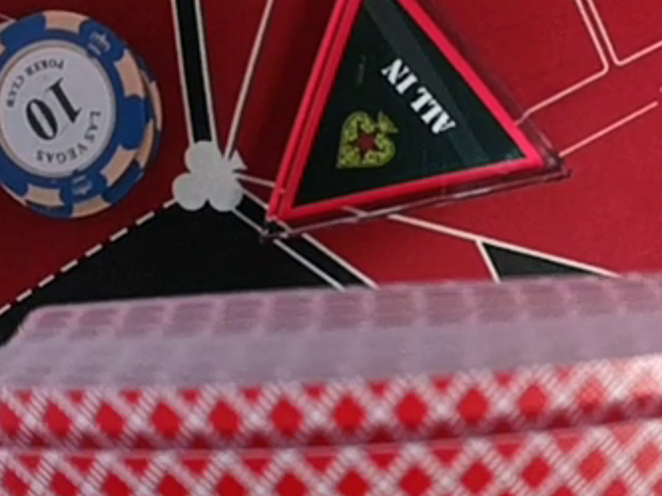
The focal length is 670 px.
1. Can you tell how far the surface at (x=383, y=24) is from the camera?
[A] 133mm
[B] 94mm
[A] 133mm
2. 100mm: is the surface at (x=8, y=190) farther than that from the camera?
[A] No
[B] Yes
[B] Yes
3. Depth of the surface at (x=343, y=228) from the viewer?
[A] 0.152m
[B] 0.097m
[A] 0.152m
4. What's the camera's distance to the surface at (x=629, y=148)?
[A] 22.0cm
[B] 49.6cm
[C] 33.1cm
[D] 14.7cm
[D] 14.7cm
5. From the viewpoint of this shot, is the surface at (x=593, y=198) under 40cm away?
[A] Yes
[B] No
[A] Yes
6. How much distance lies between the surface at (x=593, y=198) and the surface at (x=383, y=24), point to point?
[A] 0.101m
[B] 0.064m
[B] 0.064m
